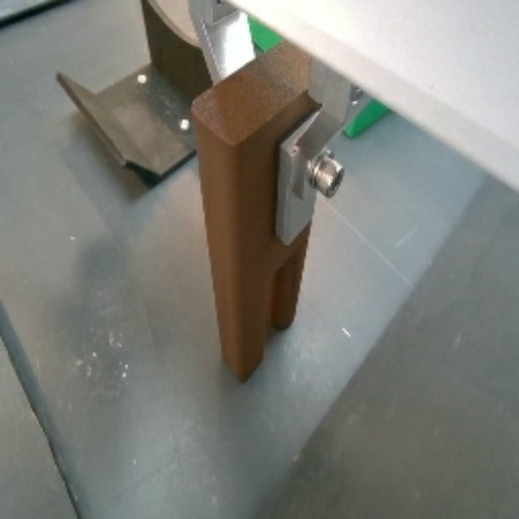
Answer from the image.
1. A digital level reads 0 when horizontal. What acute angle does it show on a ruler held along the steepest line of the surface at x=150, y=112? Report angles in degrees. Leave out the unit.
0
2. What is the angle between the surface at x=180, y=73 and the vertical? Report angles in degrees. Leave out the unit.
1
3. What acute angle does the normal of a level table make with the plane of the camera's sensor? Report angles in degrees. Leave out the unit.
56
